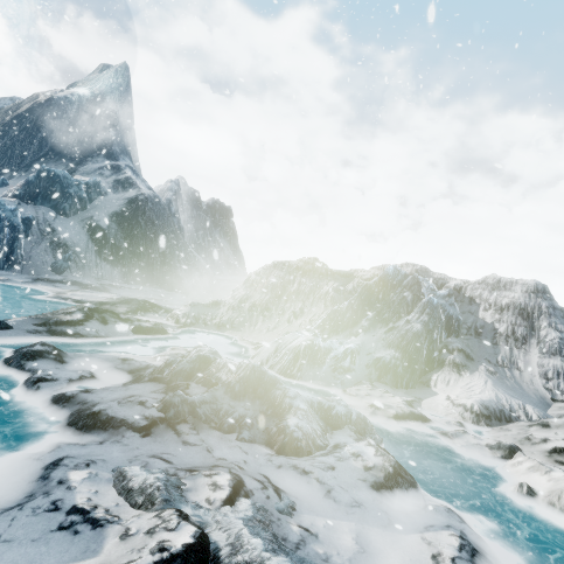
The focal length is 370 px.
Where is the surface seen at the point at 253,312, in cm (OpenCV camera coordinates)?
(-154, 176, 2193)

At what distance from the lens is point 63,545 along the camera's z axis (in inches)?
154

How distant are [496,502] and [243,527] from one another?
557cm

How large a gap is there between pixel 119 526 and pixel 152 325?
12962 millimetres

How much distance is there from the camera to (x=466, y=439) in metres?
9.30

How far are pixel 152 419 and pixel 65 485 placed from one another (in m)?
2.09

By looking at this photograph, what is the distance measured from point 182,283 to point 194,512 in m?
38.2

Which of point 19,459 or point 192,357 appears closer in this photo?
point 19,459

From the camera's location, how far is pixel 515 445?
889 centimetres

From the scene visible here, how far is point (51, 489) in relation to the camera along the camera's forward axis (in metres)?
4.74

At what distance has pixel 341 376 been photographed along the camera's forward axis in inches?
524

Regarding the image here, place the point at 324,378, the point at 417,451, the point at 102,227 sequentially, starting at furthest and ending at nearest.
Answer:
1. the point at 102,227
2. the point at 324,378
3. the point at 417,451

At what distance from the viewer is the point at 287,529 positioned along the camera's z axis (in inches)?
183

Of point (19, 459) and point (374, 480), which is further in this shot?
point (374, 480)

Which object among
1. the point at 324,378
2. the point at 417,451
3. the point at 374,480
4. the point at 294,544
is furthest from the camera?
the point at 324,378

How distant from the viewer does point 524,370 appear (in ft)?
47.7

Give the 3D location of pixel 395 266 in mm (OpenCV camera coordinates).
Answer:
(6227, -821, 19927)

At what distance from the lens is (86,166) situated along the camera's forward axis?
47.9 metres

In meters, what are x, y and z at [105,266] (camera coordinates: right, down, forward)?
(-16.37, -1.44, 36.46)

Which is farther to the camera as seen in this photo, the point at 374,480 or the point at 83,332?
the point at 83,332

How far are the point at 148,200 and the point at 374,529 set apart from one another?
43.4 metres

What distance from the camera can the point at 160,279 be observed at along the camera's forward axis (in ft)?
131

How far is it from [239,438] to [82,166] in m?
50.8
